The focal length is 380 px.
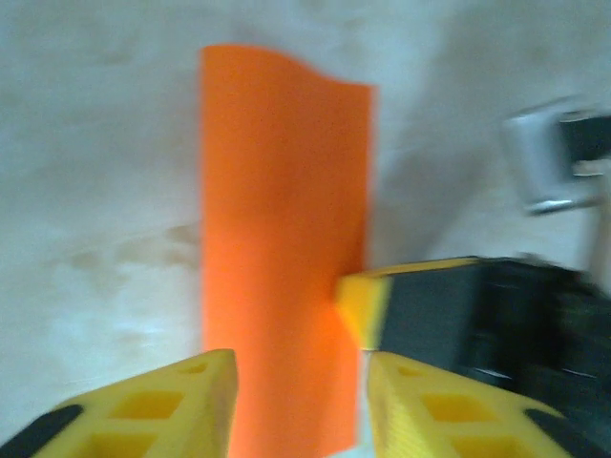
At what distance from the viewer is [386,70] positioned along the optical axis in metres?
0.181

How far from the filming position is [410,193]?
0.199 meters

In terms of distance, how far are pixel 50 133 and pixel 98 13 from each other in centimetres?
4.5

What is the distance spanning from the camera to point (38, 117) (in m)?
0.129

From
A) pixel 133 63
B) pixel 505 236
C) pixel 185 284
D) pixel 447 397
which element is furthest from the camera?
pixel 505 236

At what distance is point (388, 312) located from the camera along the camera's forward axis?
0.153m

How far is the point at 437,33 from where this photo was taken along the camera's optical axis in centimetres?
19.0

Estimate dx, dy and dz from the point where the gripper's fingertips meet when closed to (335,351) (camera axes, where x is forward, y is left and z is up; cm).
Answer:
(10.0, -1.8, -2.7)

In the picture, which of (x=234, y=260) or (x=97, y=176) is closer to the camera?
(x=97, y=176)

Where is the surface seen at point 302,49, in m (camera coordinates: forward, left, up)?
(0.162, -0.001, 0.080)

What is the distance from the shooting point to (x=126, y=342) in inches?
6.00

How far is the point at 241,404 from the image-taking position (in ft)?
0.571

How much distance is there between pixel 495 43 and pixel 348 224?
0.133 metres

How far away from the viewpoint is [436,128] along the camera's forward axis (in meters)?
0.199

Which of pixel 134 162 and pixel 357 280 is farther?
pixel 357 280

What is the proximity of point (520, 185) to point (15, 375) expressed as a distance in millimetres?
274

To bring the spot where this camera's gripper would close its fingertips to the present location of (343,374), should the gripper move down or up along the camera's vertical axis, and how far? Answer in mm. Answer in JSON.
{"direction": "down", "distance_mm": 41}

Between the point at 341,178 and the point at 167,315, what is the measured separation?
3.91 inches

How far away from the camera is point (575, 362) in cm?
10.6

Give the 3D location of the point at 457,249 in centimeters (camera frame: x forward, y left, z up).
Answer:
(21.9, -9.3, -1.0)

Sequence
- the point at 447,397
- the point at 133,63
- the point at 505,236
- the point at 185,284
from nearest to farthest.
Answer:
the point at 447,397 < the point at 133,63 < the point at 185,284 < the point at 505,236

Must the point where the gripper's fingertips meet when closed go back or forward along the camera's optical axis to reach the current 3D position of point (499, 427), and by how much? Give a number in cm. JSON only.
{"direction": "back", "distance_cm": 3.6}

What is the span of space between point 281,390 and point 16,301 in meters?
0.117

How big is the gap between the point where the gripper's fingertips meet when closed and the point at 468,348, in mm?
76

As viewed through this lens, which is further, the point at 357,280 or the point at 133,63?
the point at 357,280

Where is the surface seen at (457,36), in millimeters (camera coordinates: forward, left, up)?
(195, -83, 103)

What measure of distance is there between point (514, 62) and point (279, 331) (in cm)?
20.0
